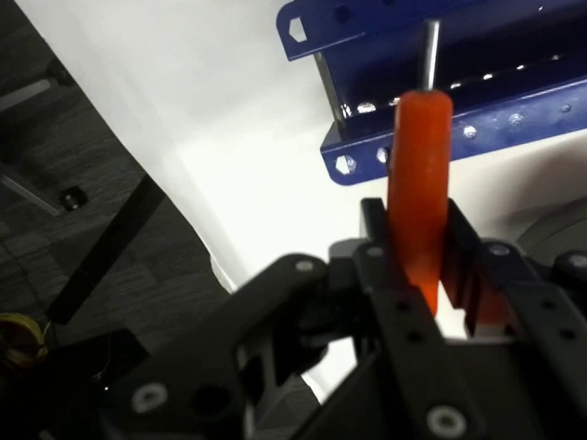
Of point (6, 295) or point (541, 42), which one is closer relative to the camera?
point (541, 42)

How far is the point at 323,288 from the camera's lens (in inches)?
4.70

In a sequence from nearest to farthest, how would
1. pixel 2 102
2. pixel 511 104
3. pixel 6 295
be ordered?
pixel 511 104
pixel 2 102
pixel 6 295

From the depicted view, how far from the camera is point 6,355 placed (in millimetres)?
1905

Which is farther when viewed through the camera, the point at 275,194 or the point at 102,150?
the point at 102,150

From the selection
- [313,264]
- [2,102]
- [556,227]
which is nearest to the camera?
[313,264]

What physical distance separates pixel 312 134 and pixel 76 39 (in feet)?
0.556

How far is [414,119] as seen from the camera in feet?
0.457

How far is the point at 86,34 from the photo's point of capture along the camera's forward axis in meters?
0.324

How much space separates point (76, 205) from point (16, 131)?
0.262 meters

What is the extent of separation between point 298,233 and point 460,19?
18.1cm

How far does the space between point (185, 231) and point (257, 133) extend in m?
1.249

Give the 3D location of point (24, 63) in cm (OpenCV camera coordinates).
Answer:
(-69.4, -40.6, 128.8)

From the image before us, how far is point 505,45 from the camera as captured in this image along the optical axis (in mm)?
241

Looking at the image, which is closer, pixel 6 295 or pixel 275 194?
pixel 275 194

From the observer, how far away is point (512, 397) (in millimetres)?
77

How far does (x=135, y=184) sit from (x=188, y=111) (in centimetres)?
117.2

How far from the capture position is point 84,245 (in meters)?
1.589

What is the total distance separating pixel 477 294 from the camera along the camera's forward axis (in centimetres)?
11.7

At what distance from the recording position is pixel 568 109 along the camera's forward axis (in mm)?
203

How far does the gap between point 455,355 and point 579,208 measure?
0.237 metres

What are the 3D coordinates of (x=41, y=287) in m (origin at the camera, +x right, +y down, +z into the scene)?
(-0.881, 0.239, 1.733)

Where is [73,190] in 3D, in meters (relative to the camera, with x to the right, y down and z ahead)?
(-0.658, -0.089, 1.478)
